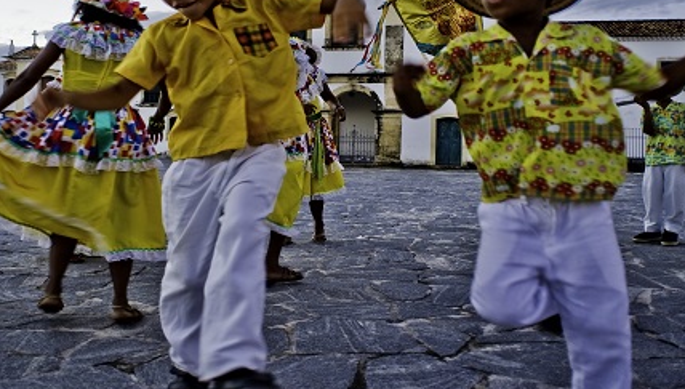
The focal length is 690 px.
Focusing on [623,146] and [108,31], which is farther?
[108,31]

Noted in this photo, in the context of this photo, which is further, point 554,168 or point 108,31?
point 108,31

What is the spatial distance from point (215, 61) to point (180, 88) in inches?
7.3

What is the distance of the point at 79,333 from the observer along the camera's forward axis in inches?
136

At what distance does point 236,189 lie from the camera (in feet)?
7.64

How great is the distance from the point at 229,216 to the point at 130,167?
181cm

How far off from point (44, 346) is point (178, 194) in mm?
1350

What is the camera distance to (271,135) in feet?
8.06

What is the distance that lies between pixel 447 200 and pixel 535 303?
10.2 m

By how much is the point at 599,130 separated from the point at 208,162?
1.28 m

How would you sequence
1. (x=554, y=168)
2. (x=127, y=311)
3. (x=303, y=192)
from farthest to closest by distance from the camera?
(x=303, y=192) > (x=127, y=311) > (x=554, y=168)

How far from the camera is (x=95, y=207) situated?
12.4 feet

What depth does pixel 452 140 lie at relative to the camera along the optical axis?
28097 mm

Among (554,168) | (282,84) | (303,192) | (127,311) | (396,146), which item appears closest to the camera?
(554,168)

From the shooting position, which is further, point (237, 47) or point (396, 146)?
point (396, 146)

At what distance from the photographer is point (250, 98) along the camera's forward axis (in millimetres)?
2433

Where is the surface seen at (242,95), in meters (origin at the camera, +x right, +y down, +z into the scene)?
(-0.35, -0.35, 2.39)

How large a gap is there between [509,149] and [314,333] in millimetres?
1755

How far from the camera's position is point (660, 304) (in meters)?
4.38

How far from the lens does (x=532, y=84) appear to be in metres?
2.16

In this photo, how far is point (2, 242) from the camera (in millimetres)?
6439

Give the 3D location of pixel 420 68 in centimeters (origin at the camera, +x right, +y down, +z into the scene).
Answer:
(25, -41, 224)

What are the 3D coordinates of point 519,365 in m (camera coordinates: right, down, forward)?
(0.76, 0.74, 3.16)
